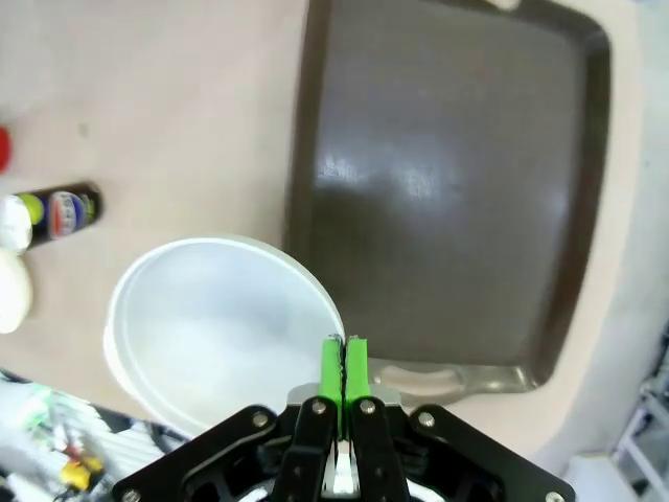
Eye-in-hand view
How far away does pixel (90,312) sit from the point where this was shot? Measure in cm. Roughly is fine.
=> 38 cm
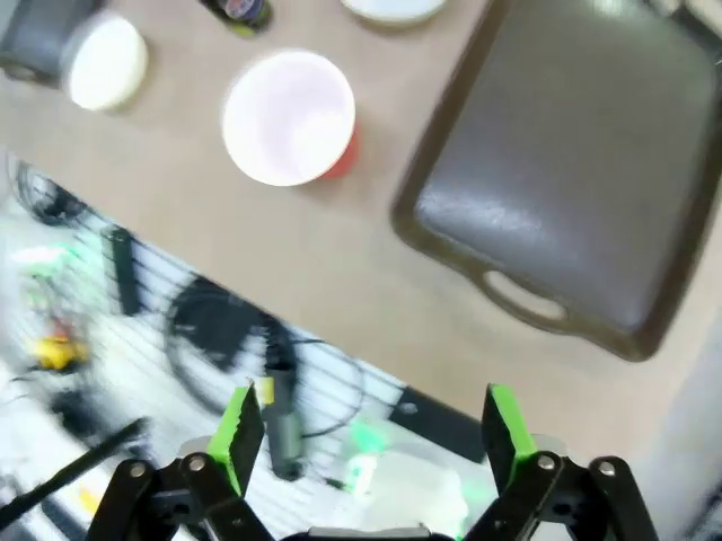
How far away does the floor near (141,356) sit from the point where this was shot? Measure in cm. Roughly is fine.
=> 63 cm
